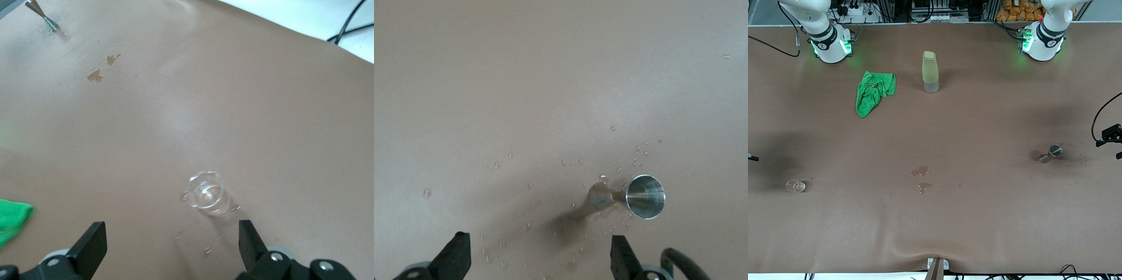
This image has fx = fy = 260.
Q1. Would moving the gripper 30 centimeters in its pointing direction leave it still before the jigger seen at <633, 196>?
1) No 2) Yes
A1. 1

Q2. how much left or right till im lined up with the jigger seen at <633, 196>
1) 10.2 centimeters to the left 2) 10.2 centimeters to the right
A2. 2

